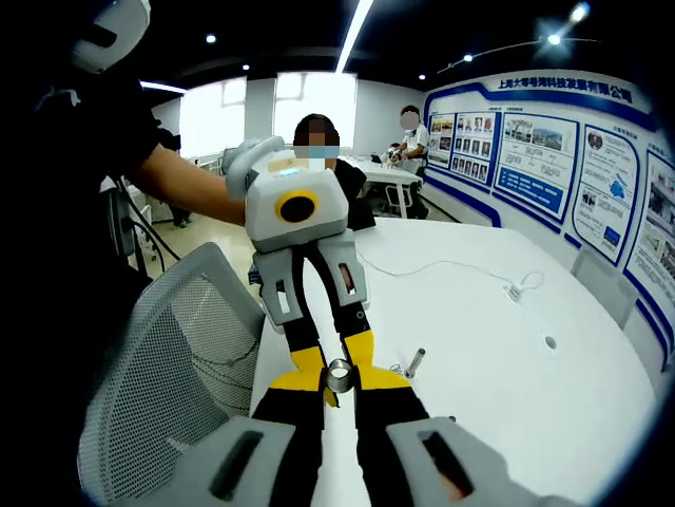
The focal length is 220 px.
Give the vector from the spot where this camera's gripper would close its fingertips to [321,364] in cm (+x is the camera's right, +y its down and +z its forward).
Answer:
(-1.7, 0.7, 1.0)

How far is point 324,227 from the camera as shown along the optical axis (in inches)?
6.51

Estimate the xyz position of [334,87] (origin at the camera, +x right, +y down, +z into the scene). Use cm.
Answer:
(-13.4, -356.4, 353.6)

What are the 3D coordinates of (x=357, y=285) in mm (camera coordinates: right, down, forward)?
(11, 18, 162)

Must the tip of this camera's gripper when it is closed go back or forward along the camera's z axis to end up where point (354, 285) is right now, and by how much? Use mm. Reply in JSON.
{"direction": "forward", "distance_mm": 37}

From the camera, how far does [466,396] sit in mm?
245

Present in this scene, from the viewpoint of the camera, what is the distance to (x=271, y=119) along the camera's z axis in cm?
371.3

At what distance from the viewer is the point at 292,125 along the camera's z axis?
3.868 metres

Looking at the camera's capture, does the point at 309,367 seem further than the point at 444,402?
No

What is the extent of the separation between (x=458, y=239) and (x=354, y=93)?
14.570 feet

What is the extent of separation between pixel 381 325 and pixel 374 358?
2.89 inches

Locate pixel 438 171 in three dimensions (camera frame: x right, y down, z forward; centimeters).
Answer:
(187.3, -173.1, 376.8)

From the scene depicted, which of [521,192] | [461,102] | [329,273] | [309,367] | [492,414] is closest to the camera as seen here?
[309,367]

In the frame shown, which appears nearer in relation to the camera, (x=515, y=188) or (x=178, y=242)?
(x=515, y=188)

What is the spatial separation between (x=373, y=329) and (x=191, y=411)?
31.4 centimetres

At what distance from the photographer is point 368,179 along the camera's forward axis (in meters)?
2.139

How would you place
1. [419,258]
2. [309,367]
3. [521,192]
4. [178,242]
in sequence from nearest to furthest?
[309,367] → [419,258] → [521,192] → [178,242]

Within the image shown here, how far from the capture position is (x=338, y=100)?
3.699 m

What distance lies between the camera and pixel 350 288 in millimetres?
164

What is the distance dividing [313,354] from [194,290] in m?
0.225

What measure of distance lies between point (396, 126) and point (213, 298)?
4.931m

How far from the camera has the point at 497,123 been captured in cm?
195.6

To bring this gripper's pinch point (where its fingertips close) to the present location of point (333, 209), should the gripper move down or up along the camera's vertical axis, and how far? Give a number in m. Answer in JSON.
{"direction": "up", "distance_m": 0.098}

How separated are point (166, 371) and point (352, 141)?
188.87 inches

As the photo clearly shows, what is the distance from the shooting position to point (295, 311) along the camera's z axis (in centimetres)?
15.3

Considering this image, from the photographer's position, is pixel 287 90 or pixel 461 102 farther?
pixel 287 90

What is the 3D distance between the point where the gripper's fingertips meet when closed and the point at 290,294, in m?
0.065
